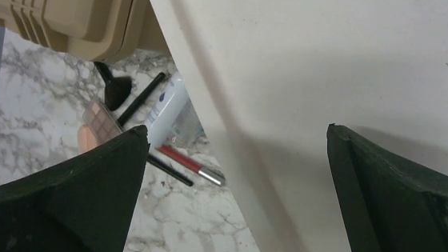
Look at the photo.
With respect to the fingers, the thin black brush handle located at (x=141, y=99) is located on the left.
